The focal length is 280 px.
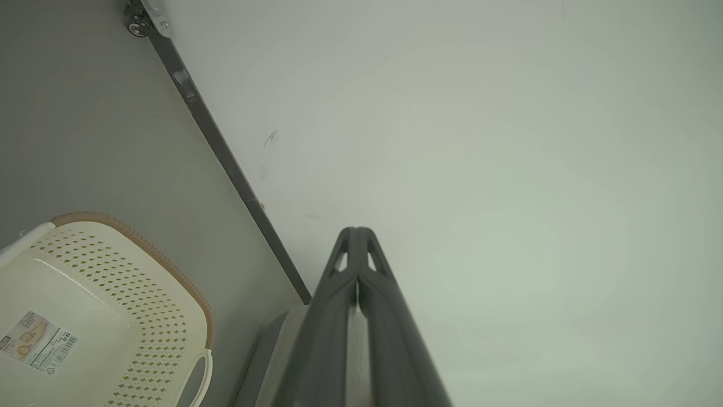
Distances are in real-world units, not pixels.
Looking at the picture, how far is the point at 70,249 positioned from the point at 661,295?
5.062 feet

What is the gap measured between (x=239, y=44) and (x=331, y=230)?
22.23 inches

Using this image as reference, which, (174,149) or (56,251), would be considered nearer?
(56,251)

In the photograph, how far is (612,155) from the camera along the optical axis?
689mm

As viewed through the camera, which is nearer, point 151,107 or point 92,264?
point 92,264

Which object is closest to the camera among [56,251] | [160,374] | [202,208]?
[56,251]

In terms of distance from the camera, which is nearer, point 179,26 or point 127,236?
point 127,236

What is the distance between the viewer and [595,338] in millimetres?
1049

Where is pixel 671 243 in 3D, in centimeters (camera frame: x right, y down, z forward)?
(92.8, 9.0, 78.2)

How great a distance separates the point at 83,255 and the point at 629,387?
6.538 ft

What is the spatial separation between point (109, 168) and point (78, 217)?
0.265 meters

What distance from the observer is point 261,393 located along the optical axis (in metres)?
0.605

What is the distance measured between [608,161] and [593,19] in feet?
1.136

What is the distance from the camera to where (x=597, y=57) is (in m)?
0.584

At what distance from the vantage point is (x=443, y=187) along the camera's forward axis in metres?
0.795

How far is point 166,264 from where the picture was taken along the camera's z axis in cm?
42.5

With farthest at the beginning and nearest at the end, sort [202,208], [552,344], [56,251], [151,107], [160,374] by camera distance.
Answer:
[552,344] → [202,208] → [151,107] → [160,374] → [56,251]

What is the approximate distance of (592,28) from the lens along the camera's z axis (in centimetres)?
55.6

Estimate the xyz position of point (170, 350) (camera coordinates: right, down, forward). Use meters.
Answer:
(-0.328, 0.233, 0.456)

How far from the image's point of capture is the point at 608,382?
120.1cm

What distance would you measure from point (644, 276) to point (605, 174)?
433 millimetres

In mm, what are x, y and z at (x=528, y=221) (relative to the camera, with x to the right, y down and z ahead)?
(495, 23, 818)

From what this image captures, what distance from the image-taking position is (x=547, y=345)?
43.58 inches
